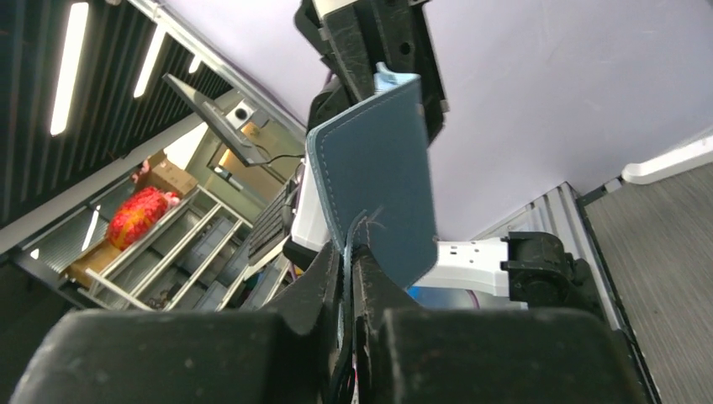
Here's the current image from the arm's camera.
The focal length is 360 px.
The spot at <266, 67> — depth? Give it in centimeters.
72.6 centimeters.
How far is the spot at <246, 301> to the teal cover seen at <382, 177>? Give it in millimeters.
4049 millimeters.
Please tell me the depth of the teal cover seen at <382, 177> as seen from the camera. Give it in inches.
5.9 inches.
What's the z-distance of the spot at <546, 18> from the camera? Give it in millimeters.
559 millimeters.
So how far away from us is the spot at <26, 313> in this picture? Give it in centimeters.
303.9 centimeters.
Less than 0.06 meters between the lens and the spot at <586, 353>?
Yep.
